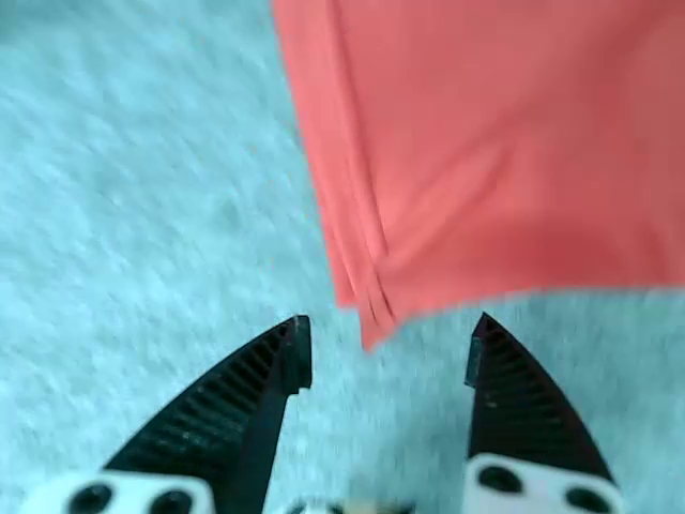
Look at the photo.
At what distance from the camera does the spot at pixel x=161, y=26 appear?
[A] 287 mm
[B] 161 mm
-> [B]
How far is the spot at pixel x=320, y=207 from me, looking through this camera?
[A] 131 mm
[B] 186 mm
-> [B]
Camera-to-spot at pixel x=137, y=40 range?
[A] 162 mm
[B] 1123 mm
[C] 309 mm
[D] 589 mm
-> [A]
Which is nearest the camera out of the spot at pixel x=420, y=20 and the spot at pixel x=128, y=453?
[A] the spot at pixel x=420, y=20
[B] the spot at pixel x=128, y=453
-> [B]
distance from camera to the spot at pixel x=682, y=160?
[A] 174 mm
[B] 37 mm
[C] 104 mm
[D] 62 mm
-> [A]
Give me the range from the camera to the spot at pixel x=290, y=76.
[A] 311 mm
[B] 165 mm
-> [B]
